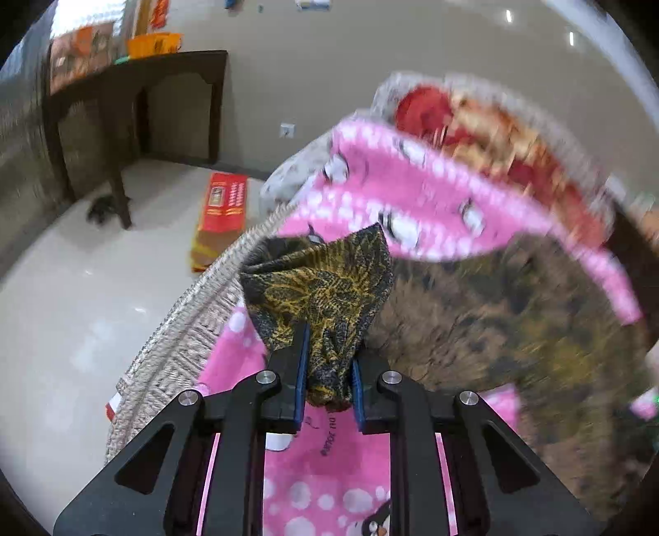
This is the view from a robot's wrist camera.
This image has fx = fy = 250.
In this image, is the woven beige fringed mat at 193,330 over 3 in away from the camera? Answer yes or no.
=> Yes
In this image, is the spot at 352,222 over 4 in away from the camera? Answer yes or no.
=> Yes
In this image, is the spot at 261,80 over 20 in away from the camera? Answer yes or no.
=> Yes
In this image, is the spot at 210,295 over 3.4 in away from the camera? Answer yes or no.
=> Yes
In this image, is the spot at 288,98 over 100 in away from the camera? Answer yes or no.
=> No
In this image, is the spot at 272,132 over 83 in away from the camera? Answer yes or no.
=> No
